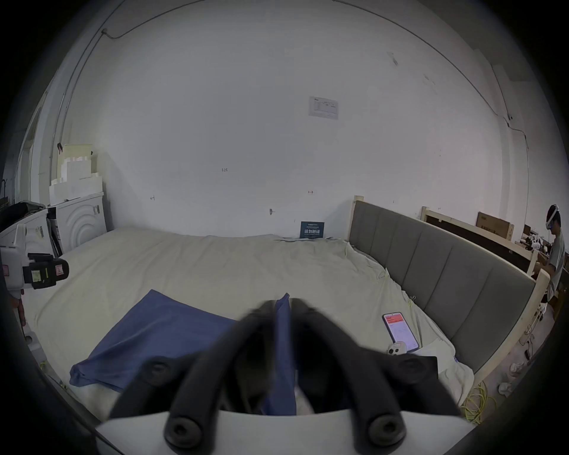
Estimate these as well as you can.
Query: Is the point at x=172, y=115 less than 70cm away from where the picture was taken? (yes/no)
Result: no
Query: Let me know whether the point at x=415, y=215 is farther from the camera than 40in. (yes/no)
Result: yes
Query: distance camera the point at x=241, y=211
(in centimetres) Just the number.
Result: 116.2
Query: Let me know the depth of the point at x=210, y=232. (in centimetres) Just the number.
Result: 118.4
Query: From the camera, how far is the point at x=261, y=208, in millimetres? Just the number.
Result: 1166
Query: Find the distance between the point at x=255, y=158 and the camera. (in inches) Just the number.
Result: 42.0
